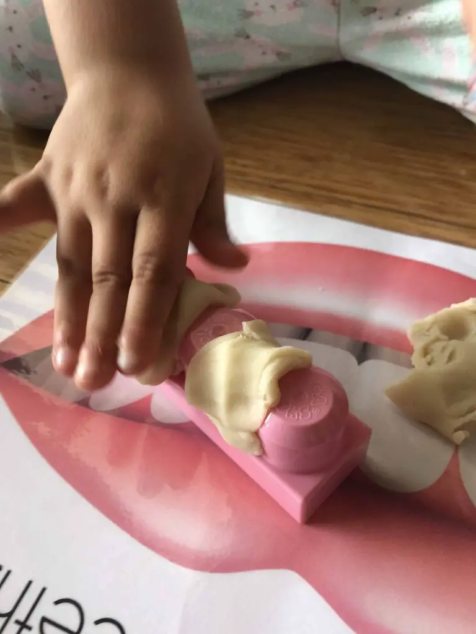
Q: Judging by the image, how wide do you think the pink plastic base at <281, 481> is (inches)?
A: 1.2in.
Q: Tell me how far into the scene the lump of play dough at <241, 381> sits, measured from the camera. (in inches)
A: 10.3in.
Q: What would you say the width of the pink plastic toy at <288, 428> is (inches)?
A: 1.4in.
